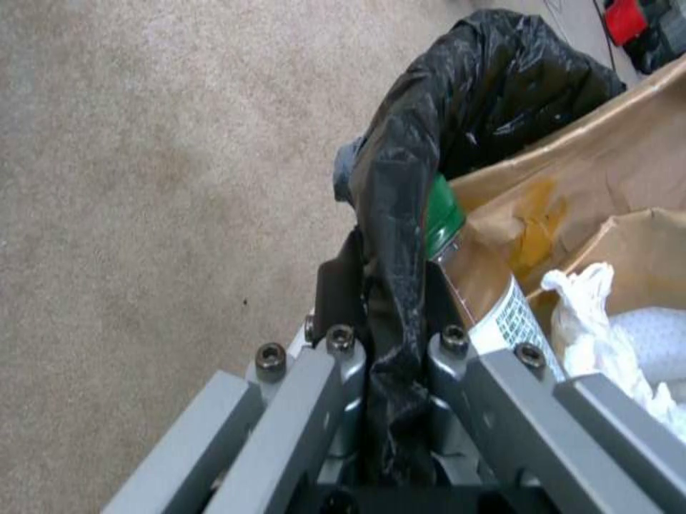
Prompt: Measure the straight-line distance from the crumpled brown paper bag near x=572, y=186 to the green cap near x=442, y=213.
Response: 6.7 cm

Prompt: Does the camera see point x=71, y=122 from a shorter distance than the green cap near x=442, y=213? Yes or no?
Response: No

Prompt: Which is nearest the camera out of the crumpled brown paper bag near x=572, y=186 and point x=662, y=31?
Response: The crumpled brown paper bag near x=572, y=186

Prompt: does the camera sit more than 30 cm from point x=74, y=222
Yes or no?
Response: Yes

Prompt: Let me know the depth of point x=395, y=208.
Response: 9.8 cm

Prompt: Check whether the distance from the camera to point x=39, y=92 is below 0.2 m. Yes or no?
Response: No

